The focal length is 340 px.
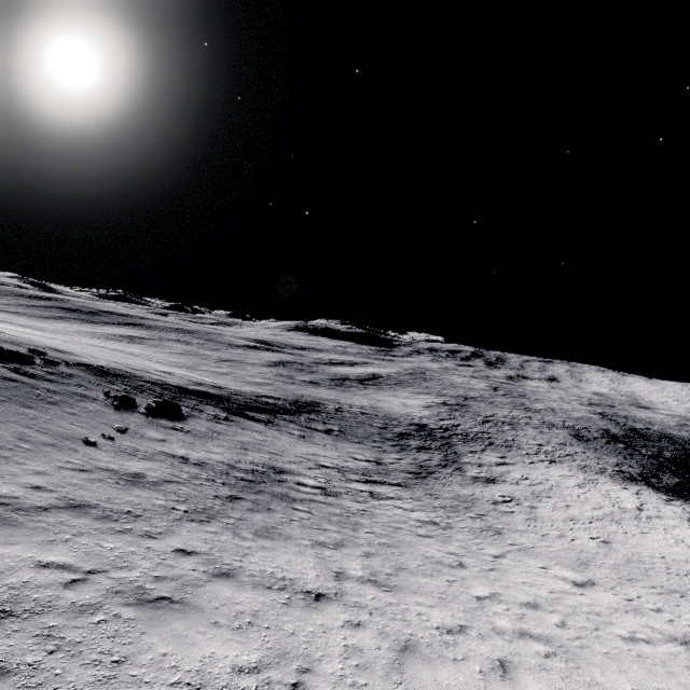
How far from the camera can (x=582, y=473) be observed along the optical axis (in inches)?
1266

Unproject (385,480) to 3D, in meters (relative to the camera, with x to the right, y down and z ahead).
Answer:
(2.66, 8.90, 22.70)

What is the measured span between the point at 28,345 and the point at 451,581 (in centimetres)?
2931

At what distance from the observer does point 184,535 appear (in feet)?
29.1

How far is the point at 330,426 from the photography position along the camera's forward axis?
3303cm

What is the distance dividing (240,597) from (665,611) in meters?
14.6

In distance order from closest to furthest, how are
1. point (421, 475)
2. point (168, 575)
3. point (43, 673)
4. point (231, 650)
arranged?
1. point (43, 673)
2. point (231, 650)
3. point (168, 575)
4. point (421, 475)

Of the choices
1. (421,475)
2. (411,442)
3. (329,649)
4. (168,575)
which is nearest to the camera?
(329,649)

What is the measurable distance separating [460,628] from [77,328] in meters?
78.1

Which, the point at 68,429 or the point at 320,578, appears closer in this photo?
the point at 320,578

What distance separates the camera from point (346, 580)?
934cm

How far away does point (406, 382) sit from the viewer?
7306 cm

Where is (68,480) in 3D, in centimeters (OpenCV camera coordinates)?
(-780, 381, 973)

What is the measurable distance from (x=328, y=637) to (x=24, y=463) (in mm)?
9608

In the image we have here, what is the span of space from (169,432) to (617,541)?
24.7 m

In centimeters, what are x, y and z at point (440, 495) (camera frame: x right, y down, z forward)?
(611, 964, 2211)

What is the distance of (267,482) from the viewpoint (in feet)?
52.5

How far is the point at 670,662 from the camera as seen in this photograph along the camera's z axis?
29.1ft

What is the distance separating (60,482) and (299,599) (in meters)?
7.25

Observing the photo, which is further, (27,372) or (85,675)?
(27,372)

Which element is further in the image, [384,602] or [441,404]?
[441,404]

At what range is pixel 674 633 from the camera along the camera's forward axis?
10.5 meters

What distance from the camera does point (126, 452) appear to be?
13.5 metres
